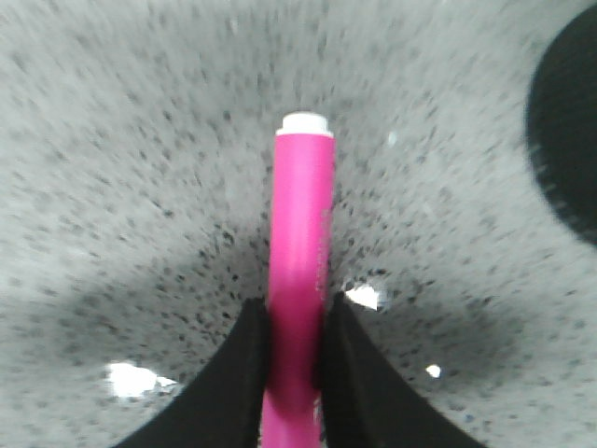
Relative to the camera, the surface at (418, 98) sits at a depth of 13.8 centimetres.
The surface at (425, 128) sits 13.8 centimetres from the camera.
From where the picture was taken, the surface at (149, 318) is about 13.3 centimetres away.
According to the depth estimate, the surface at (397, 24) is 13.7 centimetres from the camera.
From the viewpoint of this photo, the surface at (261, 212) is 13.5 centimetres away.
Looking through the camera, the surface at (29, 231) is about 13.1 centimetres away.
